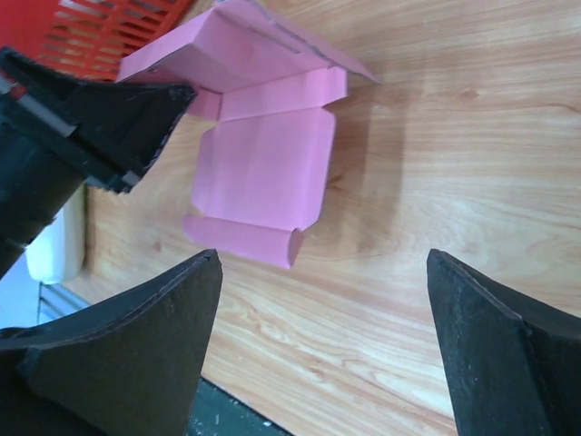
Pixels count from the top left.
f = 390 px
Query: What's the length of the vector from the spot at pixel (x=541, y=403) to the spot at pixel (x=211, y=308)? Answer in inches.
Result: ~4.2 in
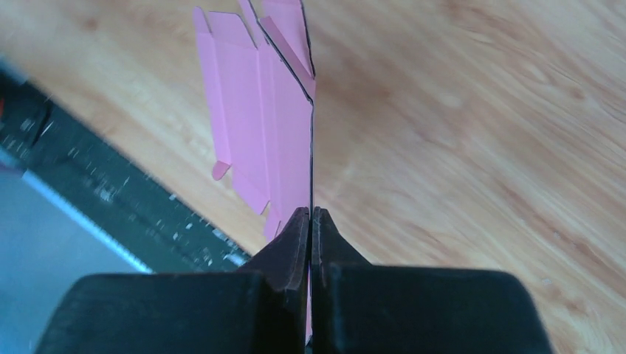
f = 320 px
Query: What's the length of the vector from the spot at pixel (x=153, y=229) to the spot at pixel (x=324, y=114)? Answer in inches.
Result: ~11.1 in
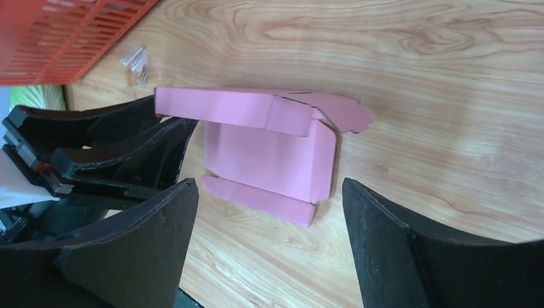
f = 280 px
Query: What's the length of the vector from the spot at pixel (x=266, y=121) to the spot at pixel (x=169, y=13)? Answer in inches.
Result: ~9.9 in
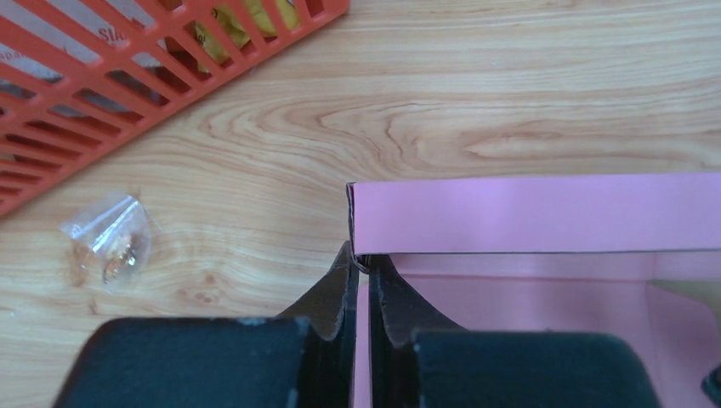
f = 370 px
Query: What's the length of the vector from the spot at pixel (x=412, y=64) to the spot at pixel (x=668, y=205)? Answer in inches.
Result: ~5.7 in
